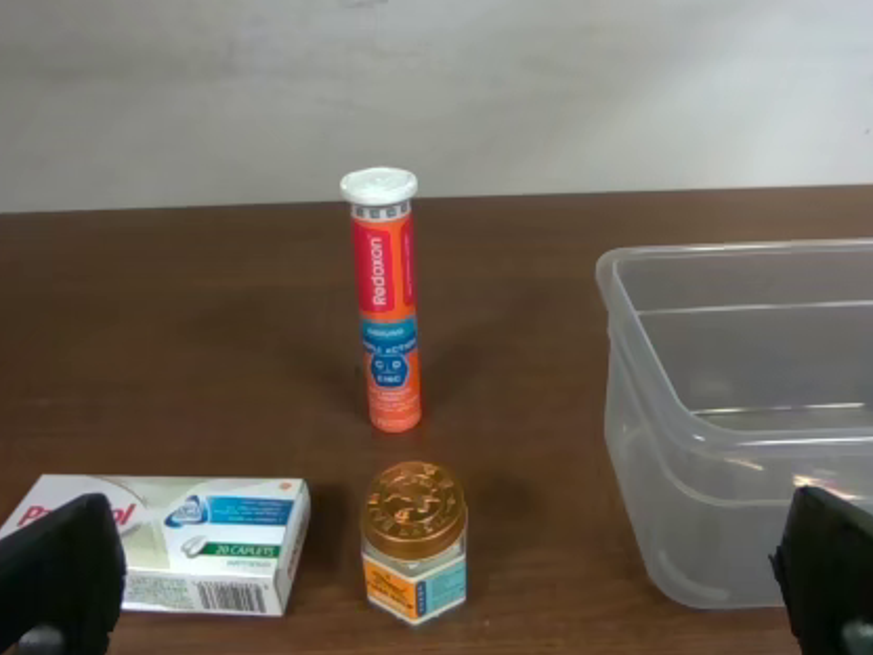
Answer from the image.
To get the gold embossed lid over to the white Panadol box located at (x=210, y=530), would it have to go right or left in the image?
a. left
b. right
a.
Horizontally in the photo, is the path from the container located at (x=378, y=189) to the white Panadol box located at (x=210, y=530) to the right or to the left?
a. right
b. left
b.
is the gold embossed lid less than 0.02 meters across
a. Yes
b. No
b.
